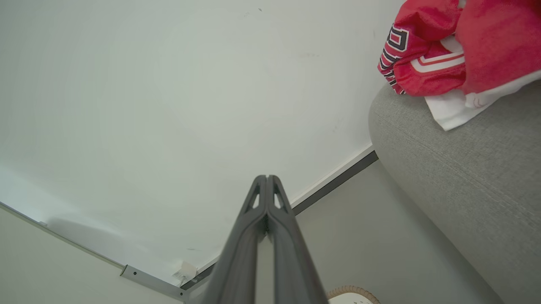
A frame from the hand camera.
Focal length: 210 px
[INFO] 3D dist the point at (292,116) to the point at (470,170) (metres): 0.493
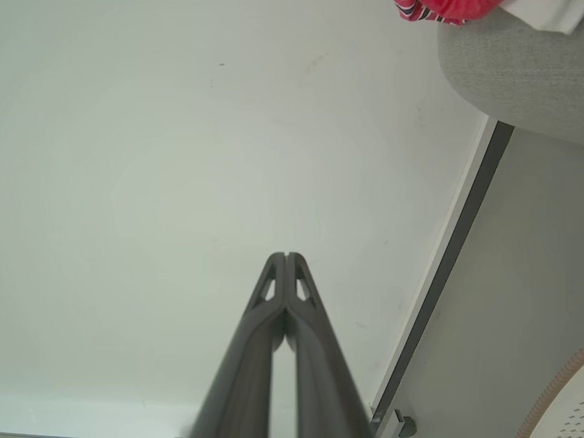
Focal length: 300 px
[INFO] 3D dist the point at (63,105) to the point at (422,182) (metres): 0.729
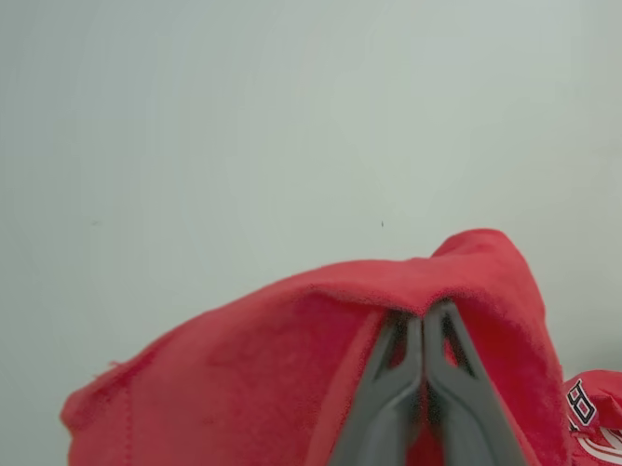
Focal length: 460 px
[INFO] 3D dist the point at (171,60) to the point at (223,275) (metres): 0.247
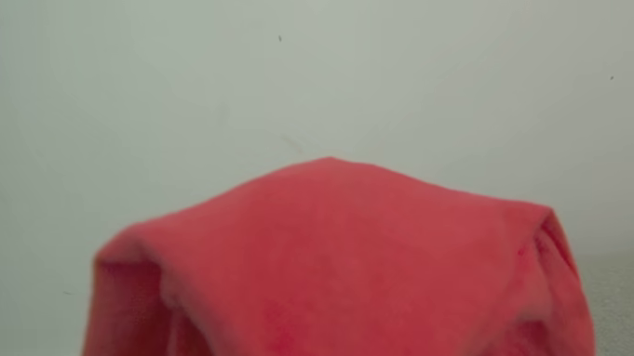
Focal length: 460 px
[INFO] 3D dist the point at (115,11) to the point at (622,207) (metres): 0.895
